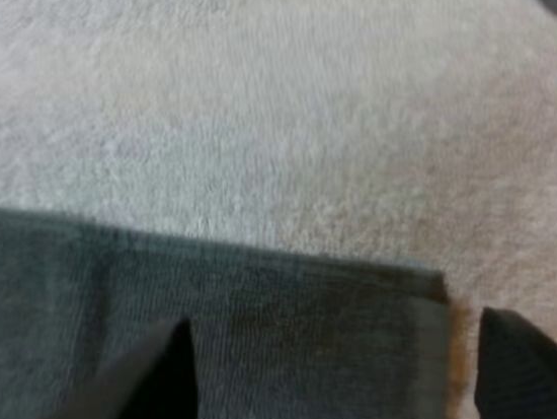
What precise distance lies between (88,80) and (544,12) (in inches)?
7.90

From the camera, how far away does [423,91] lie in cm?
26.2

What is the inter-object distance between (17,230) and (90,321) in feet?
0.170

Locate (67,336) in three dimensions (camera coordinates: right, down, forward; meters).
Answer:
(-0.088, 0.053, 0.261)

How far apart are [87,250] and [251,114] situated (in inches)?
3.59

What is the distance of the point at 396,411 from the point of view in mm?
238

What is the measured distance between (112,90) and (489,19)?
167 mm

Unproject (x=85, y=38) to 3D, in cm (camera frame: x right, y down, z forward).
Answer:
(-8.7, -7.7, 28.6)

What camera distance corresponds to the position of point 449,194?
25.2 centimetres

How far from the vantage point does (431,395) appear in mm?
238

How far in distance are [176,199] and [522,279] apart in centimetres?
14.6

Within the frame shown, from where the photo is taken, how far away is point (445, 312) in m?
0.244

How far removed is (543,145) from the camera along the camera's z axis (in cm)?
25.2

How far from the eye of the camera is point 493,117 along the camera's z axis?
0.256m

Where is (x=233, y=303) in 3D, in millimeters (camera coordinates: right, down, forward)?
(-19, 39, 255)

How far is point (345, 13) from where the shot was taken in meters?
0.272

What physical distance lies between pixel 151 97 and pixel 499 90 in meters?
0.150

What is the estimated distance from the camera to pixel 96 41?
0.934 feet
